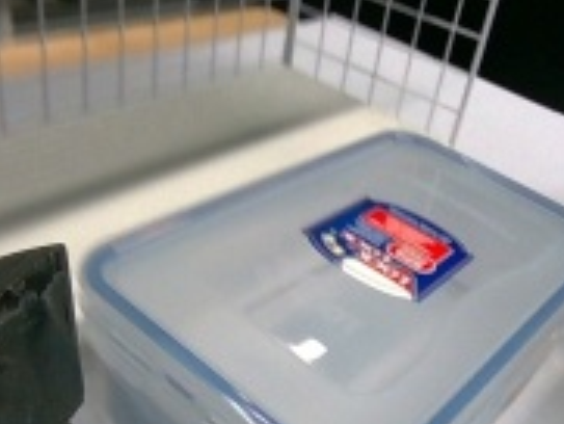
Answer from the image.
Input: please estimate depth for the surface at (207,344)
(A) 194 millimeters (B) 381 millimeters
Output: (A)
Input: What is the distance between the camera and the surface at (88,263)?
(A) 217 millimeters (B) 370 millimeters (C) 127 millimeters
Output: (A)
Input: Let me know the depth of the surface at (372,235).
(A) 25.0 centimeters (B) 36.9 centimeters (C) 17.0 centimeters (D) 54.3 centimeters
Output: (A)
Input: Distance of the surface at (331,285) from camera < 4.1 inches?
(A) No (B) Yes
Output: (A)
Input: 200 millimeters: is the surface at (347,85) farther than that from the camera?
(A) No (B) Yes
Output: (B)
